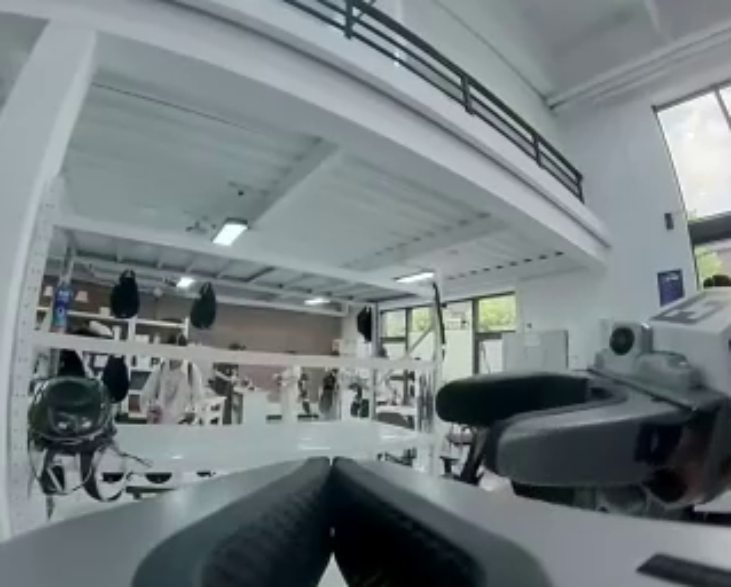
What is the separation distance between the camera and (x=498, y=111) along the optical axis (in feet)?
10.519

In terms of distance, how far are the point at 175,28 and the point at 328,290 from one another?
5.430 ft

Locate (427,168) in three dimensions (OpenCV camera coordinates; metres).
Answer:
(0.400, -0.788, 2.118)

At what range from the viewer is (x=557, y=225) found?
3092mm

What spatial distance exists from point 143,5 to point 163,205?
2279 millimetres

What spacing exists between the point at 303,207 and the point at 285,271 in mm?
1590

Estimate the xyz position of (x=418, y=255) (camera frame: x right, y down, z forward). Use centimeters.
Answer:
(63.5, -45.1, 413.6)

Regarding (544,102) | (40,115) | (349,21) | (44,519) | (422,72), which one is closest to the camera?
(40,115)

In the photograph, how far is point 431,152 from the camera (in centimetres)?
202.6

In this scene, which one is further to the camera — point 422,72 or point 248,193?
point 248,193

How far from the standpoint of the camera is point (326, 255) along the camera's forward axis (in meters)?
4.702

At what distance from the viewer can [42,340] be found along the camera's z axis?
0.866 m

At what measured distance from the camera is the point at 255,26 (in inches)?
52.06

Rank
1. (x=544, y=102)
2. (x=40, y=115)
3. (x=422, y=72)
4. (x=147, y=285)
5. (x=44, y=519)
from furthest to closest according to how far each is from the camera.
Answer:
1. (x=147, y=285)
2. (x=544, y=102)
3. (x=422, y=72)
4. (x=44, y=519)
5. (x=40, y=115)

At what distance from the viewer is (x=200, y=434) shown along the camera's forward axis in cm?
150.4

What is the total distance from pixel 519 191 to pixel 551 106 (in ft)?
9.536

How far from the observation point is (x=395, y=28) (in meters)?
2.277

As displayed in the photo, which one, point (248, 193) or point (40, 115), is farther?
point (248, 193)

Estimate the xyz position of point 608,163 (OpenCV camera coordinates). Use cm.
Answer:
(327.9, -169.7, 405.1)

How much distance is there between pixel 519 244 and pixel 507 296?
4.674 ft

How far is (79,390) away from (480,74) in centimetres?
438.9

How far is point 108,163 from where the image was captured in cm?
225.8

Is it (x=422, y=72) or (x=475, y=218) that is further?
(x=475, y=218)
